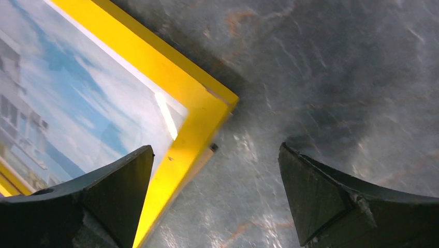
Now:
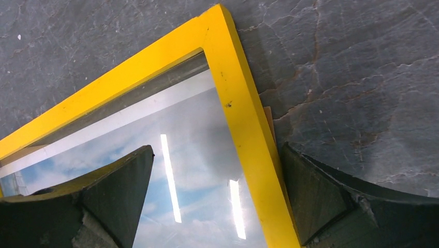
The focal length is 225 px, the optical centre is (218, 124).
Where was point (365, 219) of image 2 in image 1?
on the gripper
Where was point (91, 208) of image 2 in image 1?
on the gripper
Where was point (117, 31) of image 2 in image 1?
out of view
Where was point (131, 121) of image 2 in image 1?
out of view
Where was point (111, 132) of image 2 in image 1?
out of view
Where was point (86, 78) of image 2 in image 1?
out of view
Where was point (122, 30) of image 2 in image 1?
out of view
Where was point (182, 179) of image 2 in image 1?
out of view
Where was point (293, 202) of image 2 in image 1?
on the gripper
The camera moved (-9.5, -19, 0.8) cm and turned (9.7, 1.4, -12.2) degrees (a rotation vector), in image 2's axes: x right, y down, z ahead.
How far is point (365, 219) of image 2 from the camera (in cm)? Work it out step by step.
Match in image 1: it moves with the camera, so can't triangulate
Estimated depth ≈ 6.3 cm
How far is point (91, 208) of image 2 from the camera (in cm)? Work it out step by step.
Match in image 1: it moves with the camera, so can't triangulate
Estimated depth ≈ 7.8 cm
